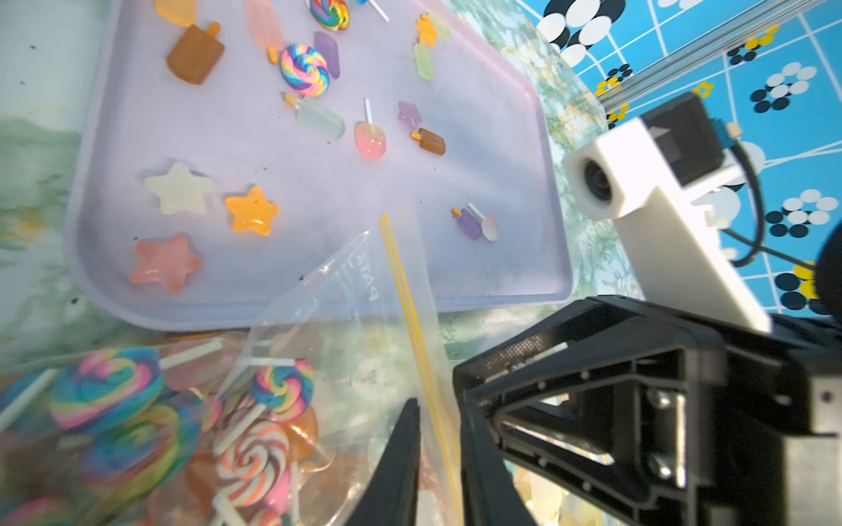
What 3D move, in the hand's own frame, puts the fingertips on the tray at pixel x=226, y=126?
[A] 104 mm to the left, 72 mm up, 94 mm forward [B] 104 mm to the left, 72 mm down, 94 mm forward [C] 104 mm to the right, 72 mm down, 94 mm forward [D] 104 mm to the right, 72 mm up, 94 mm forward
A
